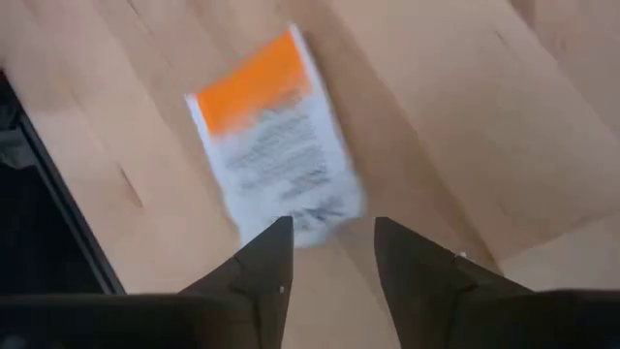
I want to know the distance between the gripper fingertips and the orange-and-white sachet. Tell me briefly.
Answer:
About 49 mm from the orange-and-white sachet.
